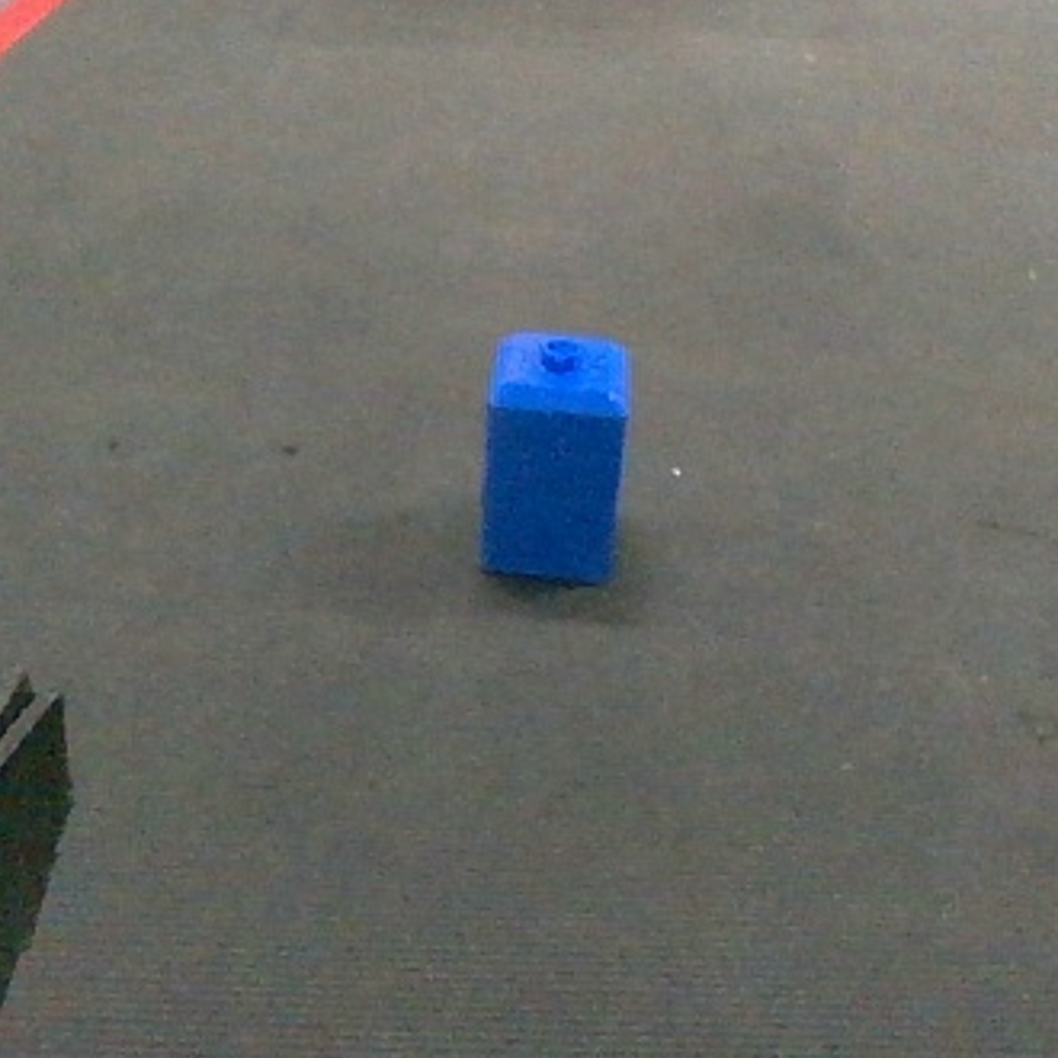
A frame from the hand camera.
(1) check: width of the bright-blue plastic block near (559,386) < 8 cm? True or false?
Solution: True.
(2) Find the depth of the bright-blue plastic block near (559,386). A rough figure will do. Reply in plain English.
Solution: Roughly 42 cm.
(3) What's the biggest dimension of the bright-blue plastic block near (559,386)? A rough figure will do. Reply in plain English.
Solution: Estimated 8 cm.
